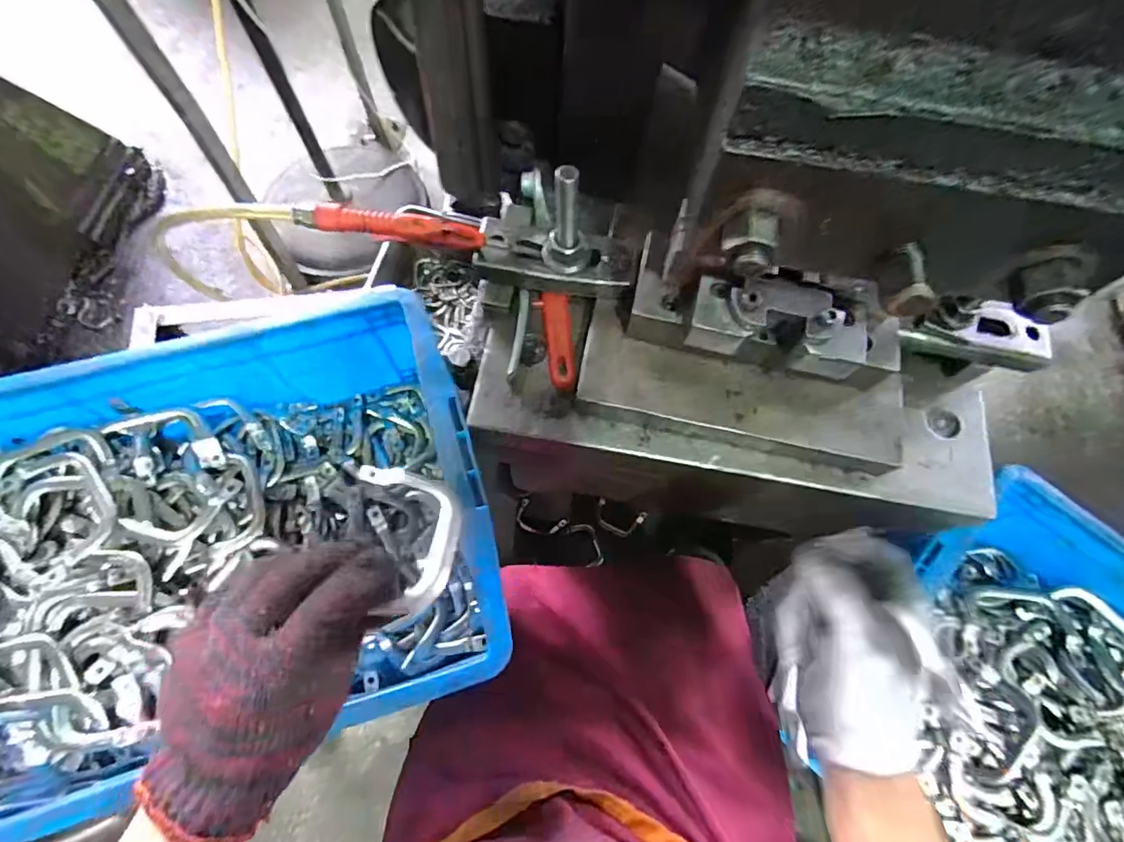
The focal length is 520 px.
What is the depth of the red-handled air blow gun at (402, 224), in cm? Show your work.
Endpoints: (295, 211), (484, 237)
Actual span ≈ 14.5 cm
Span in pixels = √((484 - 295)² + (237 - 211)²) = 191 px
Distance = focal length · actual span / span in pixels = 520 · 14.5 / 191 = 39.5 cm
